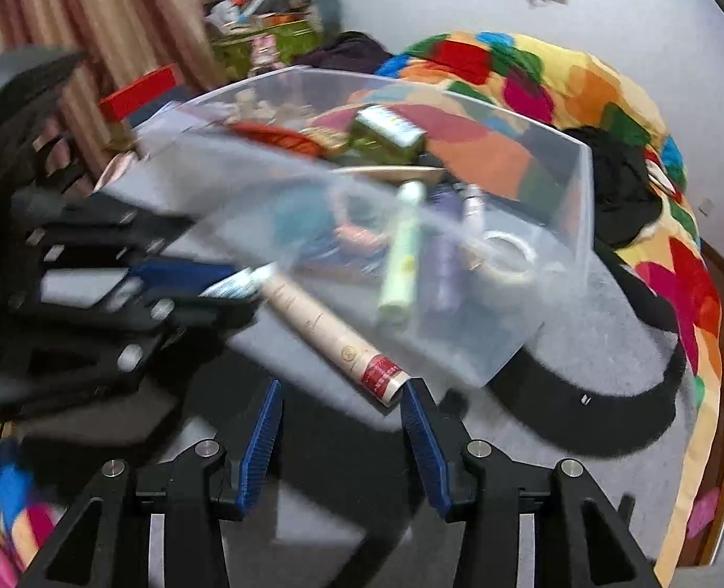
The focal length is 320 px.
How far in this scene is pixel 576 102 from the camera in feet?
1.724

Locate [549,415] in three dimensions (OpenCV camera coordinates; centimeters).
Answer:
(8.8, 5.4, 12.4)

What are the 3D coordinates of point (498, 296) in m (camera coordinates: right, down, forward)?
(0.041, 0.001, 0.092)

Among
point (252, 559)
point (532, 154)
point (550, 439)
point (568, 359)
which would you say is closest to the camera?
point (252, 559)

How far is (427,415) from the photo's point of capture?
95 millimetres

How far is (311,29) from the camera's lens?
1.287 metres

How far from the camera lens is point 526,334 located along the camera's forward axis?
96 mm

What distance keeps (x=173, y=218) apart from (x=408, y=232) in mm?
191

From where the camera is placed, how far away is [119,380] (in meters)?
0.078

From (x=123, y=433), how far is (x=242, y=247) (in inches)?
4.87

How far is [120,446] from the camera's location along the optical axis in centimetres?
10.3

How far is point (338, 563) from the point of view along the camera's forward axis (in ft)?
0.279

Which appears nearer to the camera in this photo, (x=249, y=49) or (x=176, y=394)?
(x=176, y=394)

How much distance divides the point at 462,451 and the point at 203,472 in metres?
0.065

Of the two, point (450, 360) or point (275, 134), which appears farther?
point (275, 134)

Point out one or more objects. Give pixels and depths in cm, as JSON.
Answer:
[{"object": "wooden handle", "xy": [328, 337], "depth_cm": 13.4}]

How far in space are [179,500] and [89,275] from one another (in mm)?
205

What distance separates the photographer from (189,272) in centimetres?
13.9
